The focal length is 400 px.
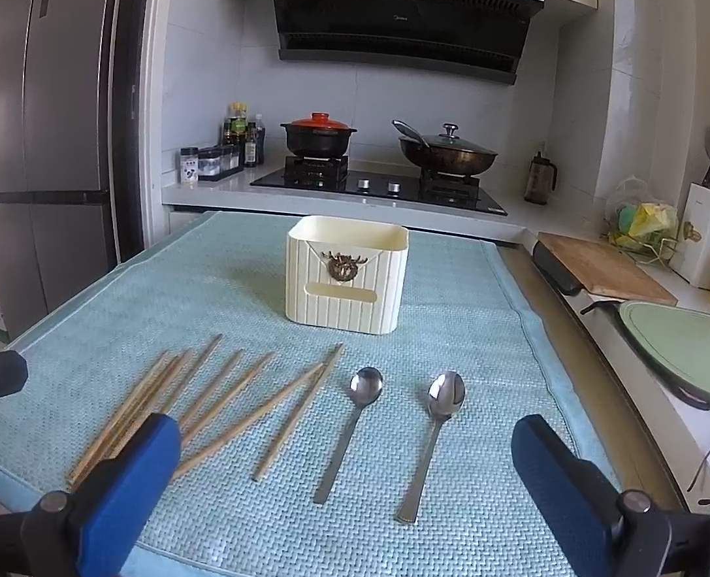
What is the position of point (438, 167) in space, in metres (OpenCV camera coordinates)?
(0.254, -0.366, 1.162)

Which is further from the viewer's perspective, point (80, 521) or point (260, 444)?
point (260, 444)

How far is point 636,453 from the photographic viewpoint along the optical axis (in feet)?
1.162

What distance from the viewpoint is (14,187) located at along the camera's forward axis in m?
1.064

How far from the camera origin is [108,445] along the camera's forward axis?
12.18 inches

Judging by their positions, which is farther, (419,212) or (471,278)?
(419,212)

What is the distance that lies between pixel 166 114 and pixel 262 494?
3.550 feet

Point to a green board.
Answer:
(709,355)

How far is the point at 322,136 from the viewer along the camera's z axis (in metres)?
1.197

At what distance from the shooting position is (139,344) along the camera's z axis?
1.564 ft

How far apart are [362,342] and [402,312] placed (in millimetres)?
118

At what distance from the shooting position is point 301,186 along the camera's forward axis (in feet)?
3.759

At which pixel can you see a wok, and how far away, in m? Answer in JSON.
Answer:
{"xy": [446, 155], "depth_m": 1.117}

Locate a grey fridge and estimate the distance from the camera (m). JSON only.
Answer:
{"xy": [44, 138], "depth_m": 0.975}

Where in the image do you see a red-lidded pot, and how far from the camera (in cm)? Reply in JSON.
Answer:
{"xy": [319, 135], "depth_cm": 119.6}

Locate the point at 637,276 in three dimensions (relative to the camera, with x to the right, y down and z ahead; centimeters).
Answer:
(57.3, -2.7, 66.9)

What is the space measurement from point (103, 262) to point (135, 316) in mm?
764

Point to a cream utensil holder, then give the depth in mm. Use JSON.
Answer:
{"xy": [347, 282], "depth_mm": 530}

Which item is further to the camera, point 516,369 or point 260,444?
point 516,369

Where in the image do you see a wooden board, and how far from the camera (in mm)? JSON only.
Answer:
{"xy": [605, 273], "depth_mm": 659}

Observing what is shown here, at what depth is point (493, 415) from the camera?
0.417 metres

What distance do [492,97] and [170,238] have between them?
125.4 cm

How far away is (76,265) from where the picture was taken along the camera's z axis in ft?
3.738
